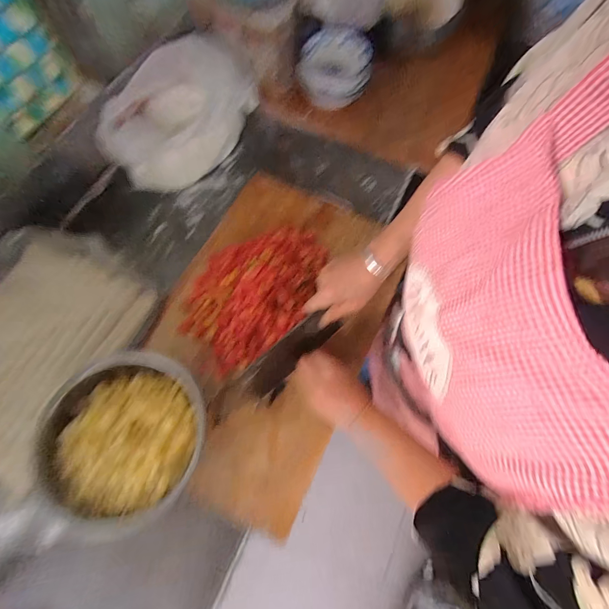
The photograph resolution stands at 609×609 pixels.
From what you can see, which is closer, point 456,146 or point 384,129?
point 456,146

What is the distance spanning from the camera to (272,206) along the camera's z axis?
0.643m

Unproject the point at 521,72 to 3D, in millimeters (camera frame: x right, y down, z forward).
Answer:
(226, -242, 322)

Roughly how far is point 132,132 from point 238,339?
469 mm

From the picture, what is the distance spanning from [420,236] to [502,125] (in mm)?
103

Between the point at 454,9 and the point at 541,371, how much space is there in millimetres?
1119

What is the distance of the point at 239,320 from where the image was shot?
20.68 inches

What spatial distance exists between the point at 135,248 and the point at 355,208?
44.7 centimetres

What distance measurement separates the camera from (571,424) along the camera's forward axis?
0.179 meters

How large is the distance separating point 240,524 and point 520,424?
425 mm

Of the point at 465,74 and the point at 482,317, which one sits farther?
the point at 465,74

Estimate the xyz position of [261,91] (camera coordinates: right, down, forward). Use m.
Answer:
(-0.102, -0.502, 0.729)

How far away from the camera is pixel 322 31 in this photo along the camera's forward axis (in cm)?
67.3

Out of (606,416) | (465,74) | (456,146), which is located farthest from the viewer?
(465,74)

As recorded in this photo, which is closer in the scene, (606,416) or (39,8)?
(606,416)

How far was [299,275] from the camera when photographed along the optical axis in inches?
22.28

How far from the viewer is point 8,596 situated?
0.430m

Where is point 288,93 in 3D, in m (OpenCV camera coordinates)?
(-0.039, -0.516, 0.758)

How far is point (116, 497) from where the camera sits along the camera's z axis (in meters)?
0.405

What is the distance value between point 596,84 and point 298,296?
1.411 ft

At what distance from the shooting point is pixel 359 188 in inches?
27.04

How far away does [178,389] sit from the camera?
46.2 cm

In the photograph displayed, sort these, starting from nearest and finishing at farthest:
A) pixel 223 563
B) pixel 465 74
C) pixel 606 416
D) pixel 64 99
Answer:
pixel 606 416 → pixel 223 563 → pixel 64 99 → pixel 465 74
